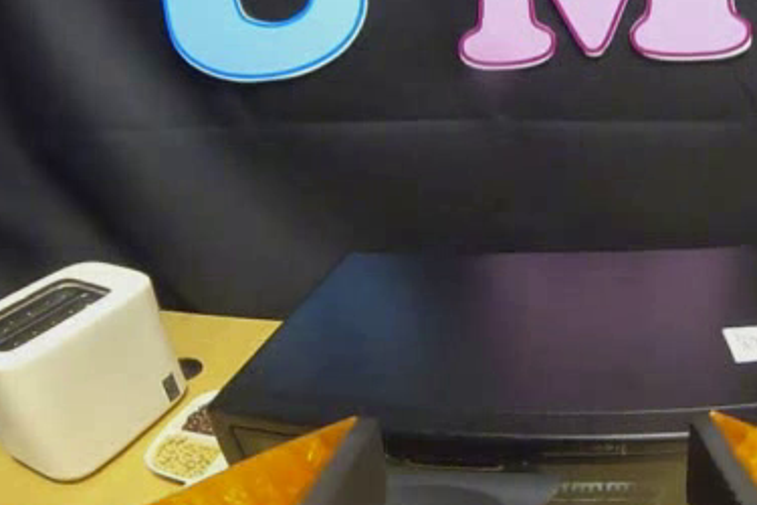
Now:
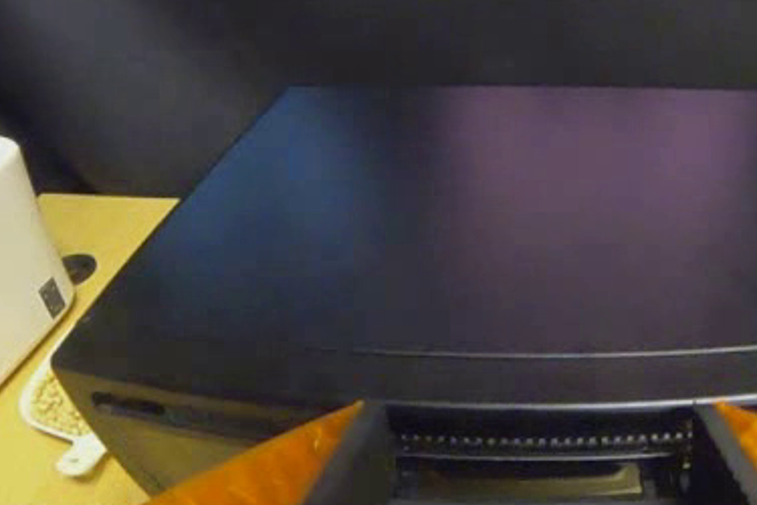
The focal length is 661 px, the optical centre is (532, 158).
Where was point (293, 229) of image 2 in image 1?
[341, 344]
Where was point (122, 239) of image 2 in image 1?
[229, 347]
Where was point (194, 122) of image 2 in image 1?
[282, 266]
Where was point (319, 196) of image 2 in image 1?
[358, 326]
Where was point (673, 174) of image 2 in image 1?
[573, 314]
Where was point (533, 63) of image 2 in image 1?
[552, 213]
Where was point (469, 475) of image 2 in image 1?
[415, 470]
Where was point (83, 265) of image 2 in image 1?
[193, 366]
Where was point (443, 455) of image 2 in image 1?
[401, 457]
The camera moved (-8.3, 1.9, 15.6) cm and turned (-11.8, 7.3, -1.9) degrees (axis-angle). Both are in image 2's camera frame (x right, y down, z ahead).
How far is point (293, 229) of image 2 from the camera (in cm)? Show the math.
In image 1: (341, 344)
Lens distortion: too large to triangulate
Depth by eye: about 21.5 cm
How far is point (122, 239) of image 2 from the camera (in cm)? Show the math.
In image 1: (229, 347)
Lens distortion: too large to triangulate
Depth by eye: about 52.1 cm
